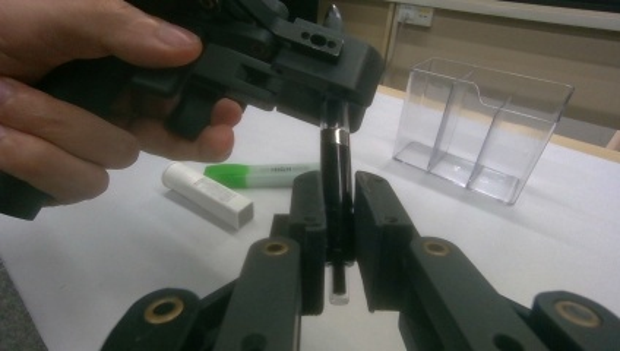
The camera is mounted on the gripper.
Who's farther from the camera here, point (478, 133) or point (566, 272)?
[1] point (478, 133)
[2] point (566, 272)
[1] point (478, 133)
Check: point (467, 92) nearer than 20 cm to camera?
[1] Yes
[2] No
[2] No
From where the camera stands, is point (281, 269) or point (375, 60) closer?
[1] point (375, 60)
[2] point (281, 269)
[2] point (281, 269)
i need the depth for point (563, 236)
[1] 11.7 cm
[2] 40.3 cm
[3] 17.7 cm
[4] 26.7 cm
[4] 26.7 cm
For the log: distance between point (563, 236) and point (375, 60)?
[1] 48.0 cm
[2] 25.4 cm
[2] 25.4 cm
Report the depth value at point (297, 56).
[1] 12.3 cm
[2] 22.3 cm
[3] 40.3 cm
[1] 12.3 cm
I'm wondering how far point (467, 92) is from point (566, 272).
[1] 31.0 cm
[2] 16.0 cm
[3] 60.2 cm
[2] 16.0 cm
